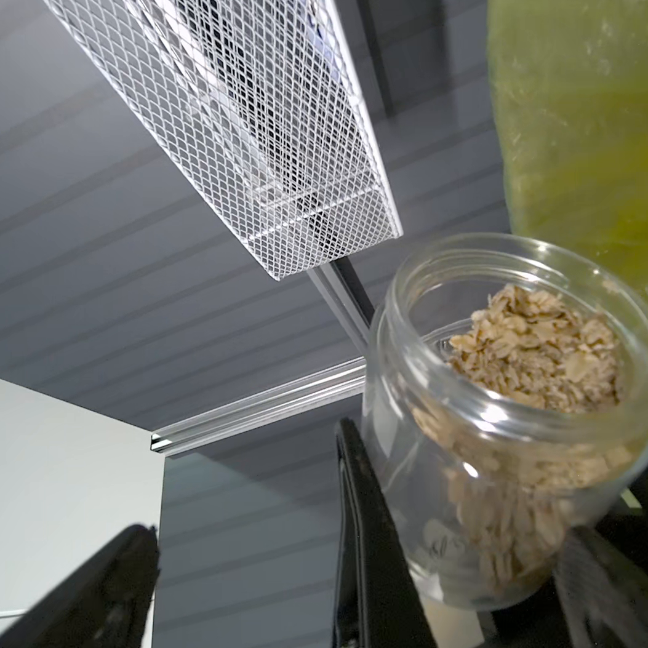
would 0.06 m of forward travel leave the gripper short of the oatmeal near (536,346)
nope
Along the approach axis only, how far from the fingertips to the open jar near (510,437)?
0.7 cm
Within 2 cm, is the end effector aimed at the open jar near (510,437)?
nope
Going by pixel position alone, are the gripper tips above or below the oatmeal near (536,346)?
below
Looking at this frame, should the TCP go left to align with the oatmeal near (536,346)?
nope
